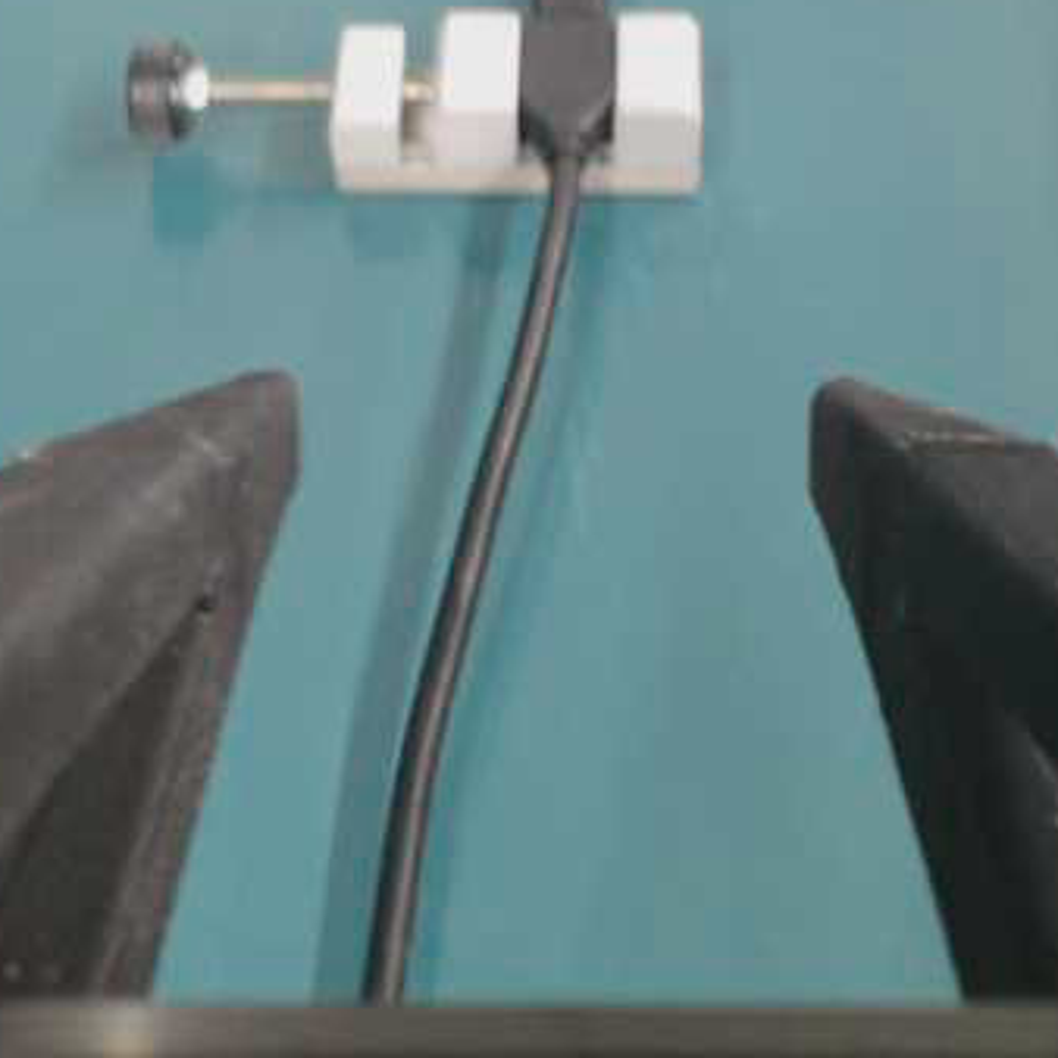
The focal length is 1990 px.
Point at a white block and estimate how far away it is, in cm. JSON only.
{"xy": [367, 86], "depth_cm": 33.2}
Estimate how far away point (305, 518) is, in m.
0.304
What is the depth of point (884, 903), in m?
0.264
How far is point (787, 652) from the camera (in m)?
0.287
